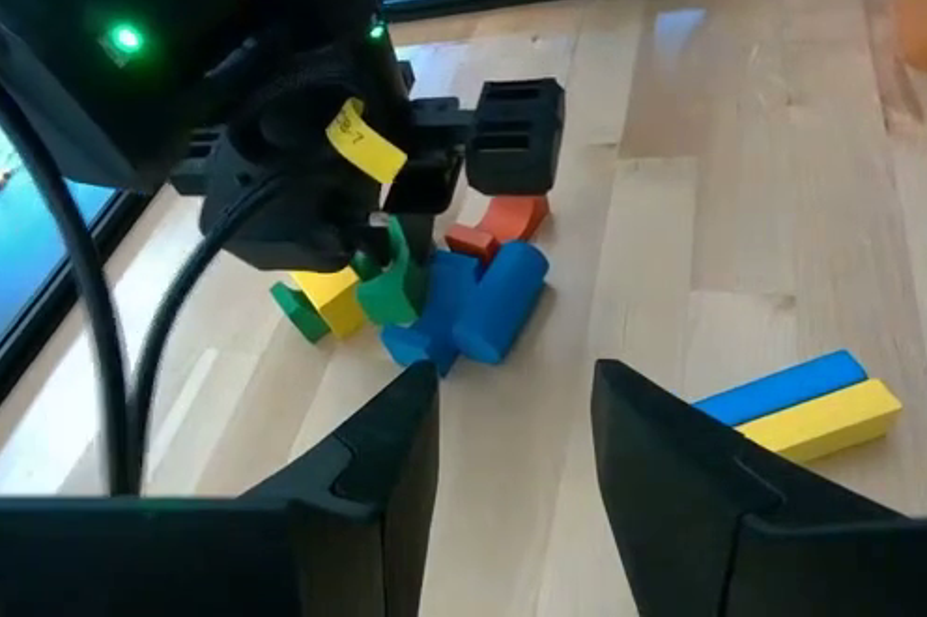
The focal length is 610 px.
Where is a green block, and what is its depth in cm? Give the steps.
Pixel: (298, 309)
Edge pixels: (278, 282), (321, 339)
Apparent size = √((321 − 278)² + (339 − 282)²) = 71 px
Actual size ≈ 4.1 cm
Depth = focal length × actual size ÷ apparent size = 610 × 4.1 ÷ 71 = 35.2 cm
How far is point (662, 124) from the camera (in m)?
0.383
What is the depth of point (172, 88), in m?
0.157
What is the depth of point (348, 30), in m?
0.204
